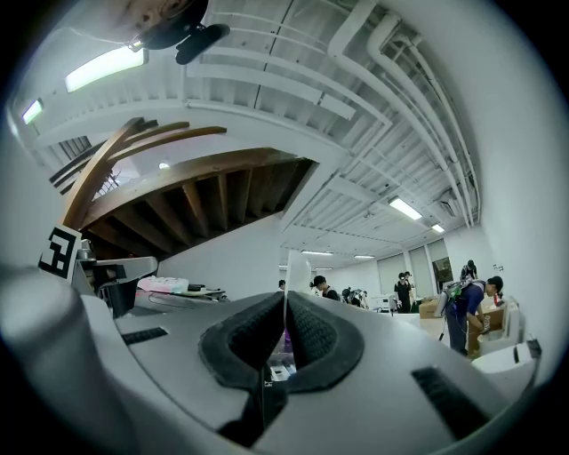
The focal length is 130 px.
Please estimate how far pixel x=326, y=115 lies from pixel x=363, y=220.
(a) 14.6 ft (b) 8.3 ft
Answer:
b
Please tell me the depth of pixel x=194, y=238 as seen from the camera.
(a) 10.8 ft (b) 5.6 ft
Answer:
b
Pixel x=271, y=150 is how far from the camera?
(a) 3.8 ft (b) 2.0 ft
Answer:
a
Looking at this photo, is pixel x=268, y=135 or pixel x=265, y=285 farther from where the picture was taken?
(a) pixel x=268, y=135 (b) pixel x=265, y=285
Answer:
b
Could you estimate how far pixel x=243, y=234 is from the camera?
(a) 6.8 ft (b) 31.1 ft (c) 14.6 ft
Answer:
a
For this image, determine the depth of pixel x=326, y=115.
(a) 3.5 ft (b) 2.1 ft
Answer:
a
Say how far pixel x=271, y=150 is from pixel x=243, y=234.
(a) 2.9 ft (b) 4.4 ft
Answer:
b
please estimate depth for pixel x=363, y=220
(a) 9.6 ft (b) 6.2 ft (c) 4.1 ft
Answer:
a
